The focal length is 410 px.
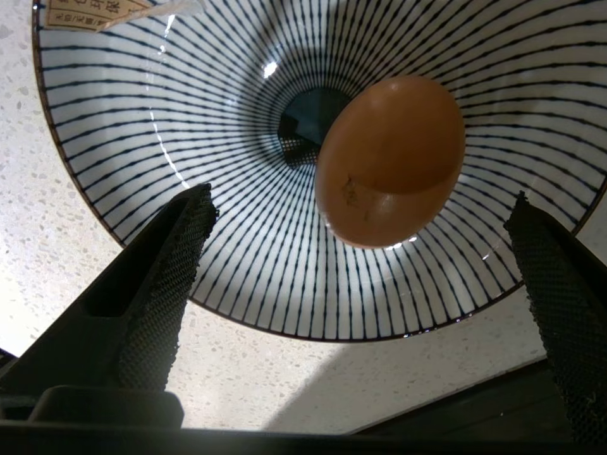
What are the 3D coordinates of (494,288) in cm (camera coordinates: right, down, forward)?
(7.4, 2.4, 15.4)

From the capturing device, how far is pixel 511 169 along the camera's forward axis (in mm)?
146

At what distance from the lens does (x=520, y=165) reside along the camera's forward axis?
0.143 m

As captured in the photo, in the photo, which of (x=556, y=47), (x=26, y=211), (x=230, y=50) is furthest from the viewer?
(x=26, y=211)

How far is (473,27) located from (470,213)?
0.217 feet

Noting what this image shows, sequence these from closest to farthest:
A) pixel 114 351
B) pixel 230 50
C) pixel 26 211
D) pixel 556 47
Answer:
1. pixel 114 351
2. pixel 556 47
3. pixel 230 50
4. pixel 26 211

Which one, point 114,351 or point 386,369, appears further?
point 386,369

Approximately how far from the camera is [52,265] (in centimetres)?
22.5

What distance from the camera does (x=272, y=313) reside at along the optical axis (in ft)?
0.600

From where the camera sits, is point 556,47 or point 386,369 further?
point 386,369

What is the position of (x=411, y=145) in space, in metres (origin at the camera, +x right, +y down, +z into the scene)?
(0.031, -0.023, 0.114)

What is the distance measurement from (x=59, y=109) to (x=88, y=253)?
100 mm

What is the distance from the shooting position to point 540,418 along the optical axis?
8.37 inches

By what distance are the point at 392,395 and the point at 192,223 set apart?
190mm

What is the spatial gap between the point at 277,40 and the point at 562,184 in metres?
0.109

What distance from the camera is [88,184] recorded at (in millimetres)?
152

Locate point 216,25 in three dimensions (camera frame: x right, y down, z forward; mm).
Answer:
(-29, -67, 137)

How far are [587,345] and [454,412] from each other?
17.7cm

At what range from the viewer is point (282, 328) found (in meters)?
0.182

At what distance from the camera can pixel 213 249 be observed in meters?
0.181

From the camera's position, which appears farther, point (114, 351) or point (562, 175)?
point (562, 175)

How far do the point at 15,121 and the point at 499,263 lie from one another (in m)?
0.204

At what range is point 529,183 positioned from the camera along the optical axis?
14.4 centimetres
